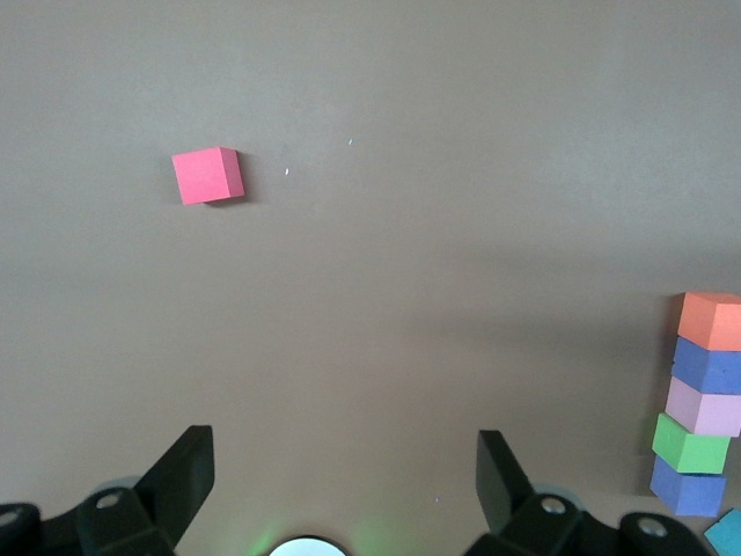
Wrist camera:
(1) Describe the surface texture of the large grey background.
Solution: It looks smooth and plain with a slight sheen and a few tiny light specks.
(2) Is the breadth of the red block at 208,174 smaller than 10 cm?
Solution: Yes
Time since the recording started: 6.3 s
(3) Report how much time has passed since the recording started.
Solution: 6.3 seconds have passed since the recording started.
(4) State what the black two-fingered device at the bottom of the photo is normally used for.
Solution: It is a gripper, normally used for grasping and holding objects.
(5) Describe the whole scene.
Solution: A plain grey surface is seen from above, with a single pink block at the upper left and a stack of colourful blocks at the right edge. Two black gripper fingers reach in from the bottom, with a bright white rounded shape between them.
